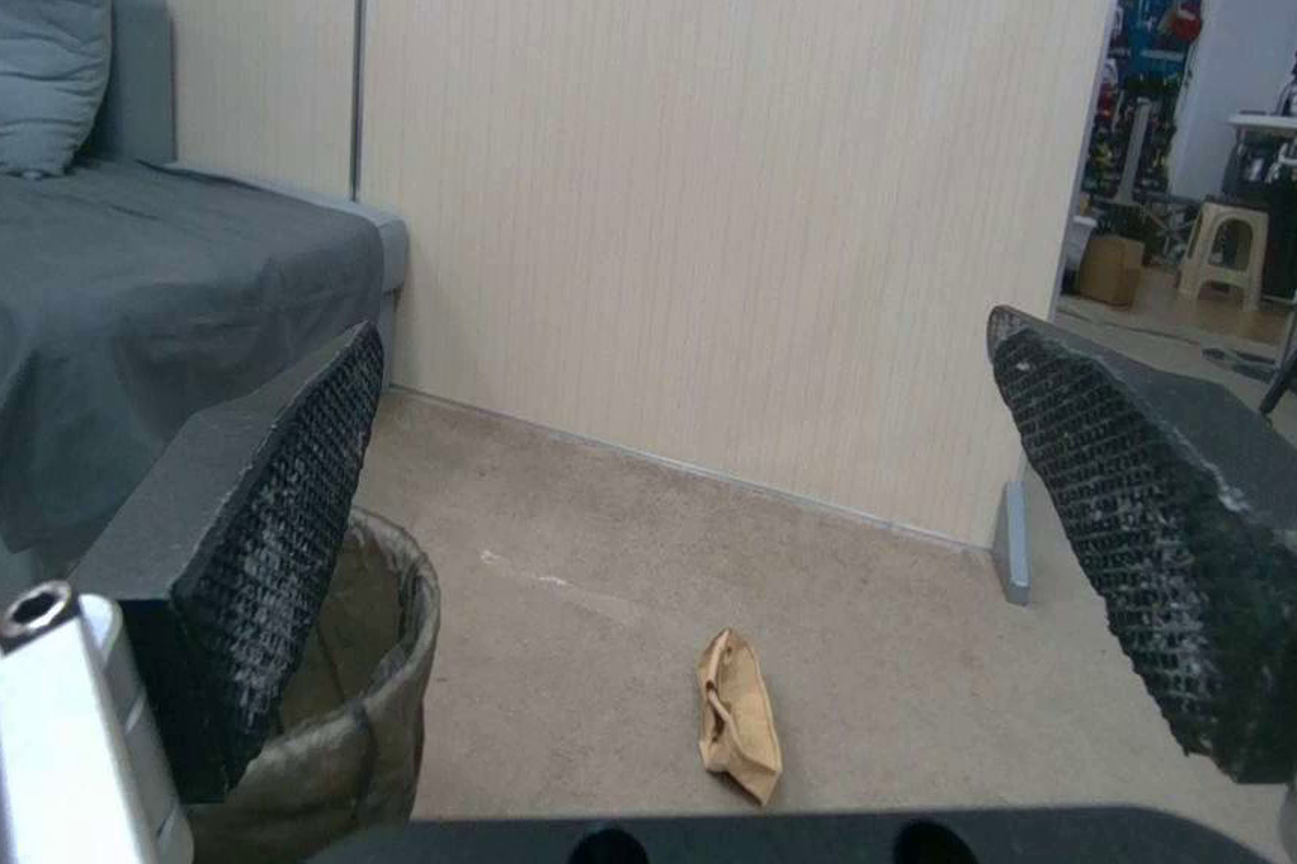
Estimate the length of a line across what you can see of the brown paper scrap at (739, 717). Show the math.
Real span ~ 8.4 cm
Opposite edges: (699, 725), (773, 711)
Apparent span = sqrt((773 - 699)**2 + (725 - 711)**2) = 75 px
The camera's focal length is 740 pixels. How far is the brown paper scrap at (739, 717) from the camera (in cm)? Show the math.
Depth = focal length * real span / apparent span = 740 * 8.4 / 75 = 82.9 cm
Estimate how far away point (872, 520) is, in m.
1.34
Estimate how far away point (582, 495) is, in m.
1.27
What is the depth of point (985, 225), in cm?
117.3
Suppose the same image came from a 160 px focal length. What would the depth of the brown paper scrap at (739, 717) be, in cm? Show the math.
Depth = focal length * real span / apparent span = 160 * 8.4 / 75 = 17.9 cm
